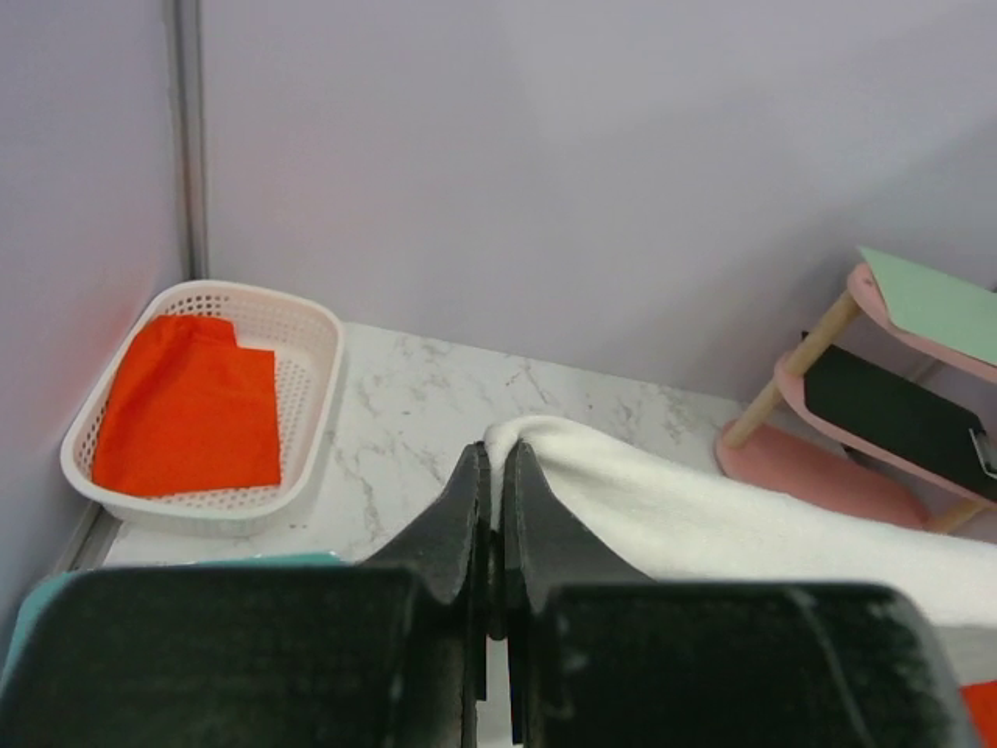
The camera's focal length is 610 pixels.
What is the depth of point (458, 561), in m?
0.076
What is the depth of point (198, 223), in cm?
82.4
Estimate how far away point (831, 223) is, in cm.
87.4
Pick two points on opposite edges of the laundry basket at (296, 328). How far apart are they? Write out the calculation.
True size ≈ 24.7 cm
Edge pixels: (96, 386), (327, 432)
Size in pixels = √((327 − 96)² + (432 − 386)²) = 236 px
